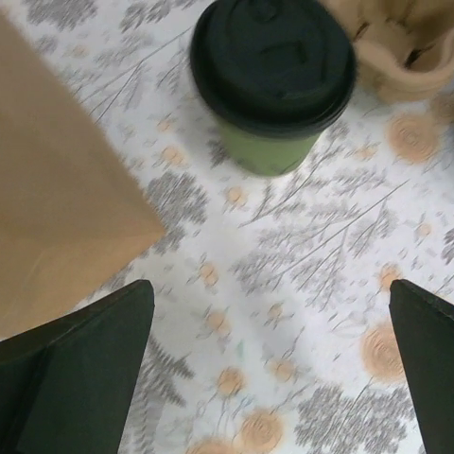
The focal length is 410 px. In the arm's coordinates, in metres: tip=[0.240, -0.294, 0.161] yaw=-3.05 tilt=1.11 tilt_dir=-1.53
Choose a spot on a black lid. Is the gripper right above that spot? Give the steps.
Black lid: pixel (272, 56)
Going straight down, the gripper lands at: (257, 305)
Gap right in the picture ≈ 0.001 m
Gap up in the picture ≈ 0.113 m
Picture right, in the arm's axes = (cos(yaw), sin(yaw)) = (cos(-3.05), sin(-3.05)) = (-0.996, -0.091)
Picture up, in the arm's axes = (-sin(yaw), cos(yaw)) = (0.091, -0.996)
Move = gap right · picture right + gap up · picture up = 0.001 · (-0.996, -0.091) + 0.113 · (0.091, -0.996) = (0.009, -0.113) m
New position = tip + move = (0.240, -0.294) + (0.009, -0.113) = (0.249, -0.407) m
Length of the move = √(0.009² + (-0.113)²) = 0.113 m
Lined up (within 0.02 m)? 0.113 ≥ 0.02, so no
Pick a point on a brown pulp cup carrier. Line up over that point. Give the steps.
Brown pulp cup carrier: pixel (411, 35)
Going straight down, the gripper lands at: (257, 305)
Gap right in the picture ≈ 0.120 m
Gap up in the picture ≈ 0.212 m
Picture right, in the arm's axes = (cos(yaw), sin(yaw)) = (cos(-3.05), sin(-3.05)) = (-0.996, -0.091)
Picture up, in the arm's axes = (-sin(yaw), cos(yaw)) = (0.091, -0.996)
Move = gap right · picture right + gap up · picture up = 0.120 · (-0.996, -0.091) + 0.212 · (0.091, -0.996) = (-0.100, -0.222) m
New position = tip + move = (0.240, -0.294) + (-0.100, -0.222) = (0.140, -0.516) m
Length of the move = √((-0.100)² + (-0.222)²) = 0.243 m
Lined up to begin with (within 0.02 m)? 0.243 ≥ 0.02, so no
